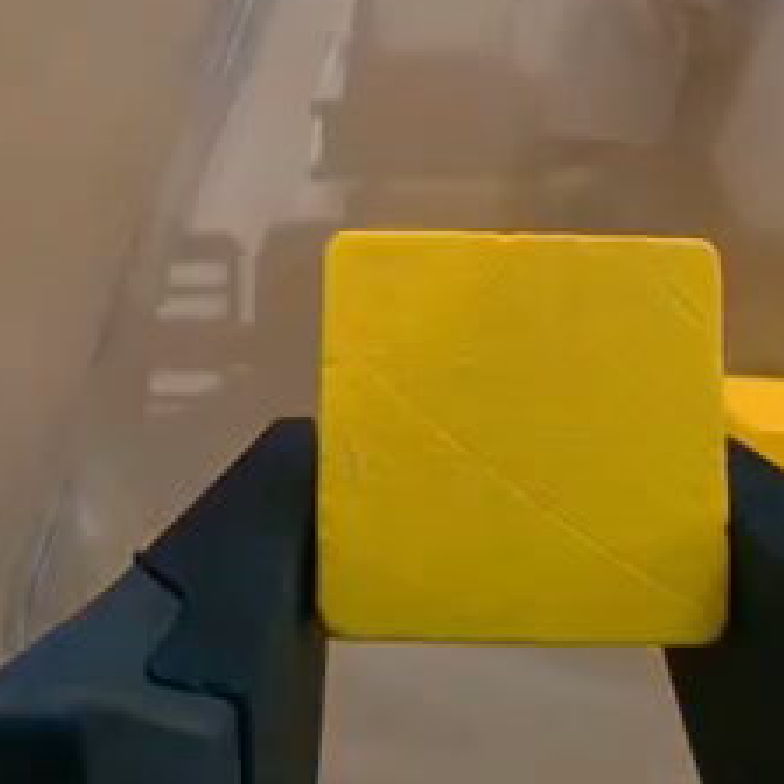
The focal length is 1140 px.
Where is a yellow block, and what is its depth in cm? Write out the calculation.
Location: (519, 344)
Edges: (320, 437), (722, 437)
Size in the image = 722 - 320 = 402 px
Real size ≈ 3.1 cm
Depth = focal length * real size / size in the image = 1140 * 3.1 / 402 = 8.8 cm
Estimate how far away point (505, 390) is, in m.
0.089
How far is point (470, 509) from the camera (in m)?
0.089
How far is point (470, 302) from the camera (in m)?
0.091
